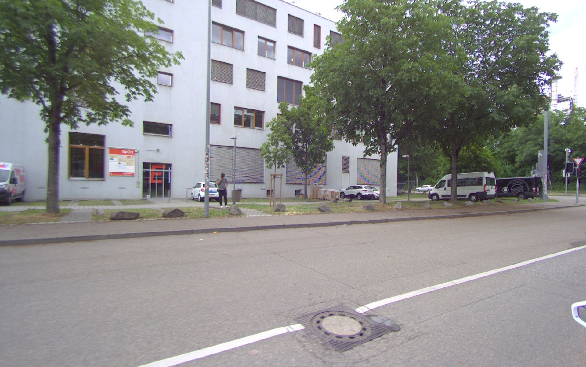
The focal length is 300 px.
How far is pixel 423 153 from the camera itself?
46411mm

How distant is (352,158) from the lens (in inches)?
1522

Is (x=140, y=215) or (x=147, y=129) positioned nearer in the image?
(x=140, y=215)

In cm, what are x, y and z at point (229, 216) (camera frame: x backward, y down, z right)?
(-1127, 110, -248)

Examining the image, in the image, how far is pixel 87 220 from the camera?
8.94 m

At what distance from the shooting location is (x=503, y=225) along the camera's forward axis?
11632mm

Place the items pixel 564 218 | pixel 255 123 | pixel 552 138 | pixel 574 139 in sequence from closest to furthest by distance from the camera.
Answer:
pixel 564 218, pixel 255 123, pixel 574 139, pixel 552 138

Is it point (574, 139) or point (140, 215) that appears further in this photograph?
point (574, 139)

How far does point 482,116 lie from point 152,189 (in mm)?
28977

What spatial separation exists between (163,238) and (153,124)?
80.3 ft

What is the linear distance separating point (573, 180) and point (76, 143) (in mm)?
66782

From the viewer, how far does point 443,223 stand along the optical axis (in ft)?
38.8

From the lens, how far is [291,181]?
111 feet

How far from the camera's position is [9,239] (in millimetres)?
6380

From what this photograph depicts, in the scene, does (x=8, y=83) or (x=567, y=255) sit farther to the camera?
(x=8, y=83)

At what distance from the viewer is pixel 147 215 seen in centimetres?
1055

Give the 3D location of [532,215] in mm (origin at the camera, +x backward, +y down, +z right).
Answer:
(-16106, 1509, 12701)

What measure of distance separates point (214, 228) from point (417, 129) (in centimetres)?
1727

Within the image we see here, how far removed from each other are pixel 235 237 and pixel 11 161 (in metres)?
19.0

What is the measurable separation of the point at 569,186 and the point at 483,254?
58.1 metres

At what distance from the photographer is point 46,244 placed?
21.3 feet

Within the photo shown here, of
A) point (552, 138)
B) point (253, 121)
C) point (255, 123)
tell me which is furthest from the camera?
point (552, 138)

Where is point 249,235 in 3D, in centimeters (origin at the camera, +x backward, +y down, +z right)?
(-813, 128, -123)
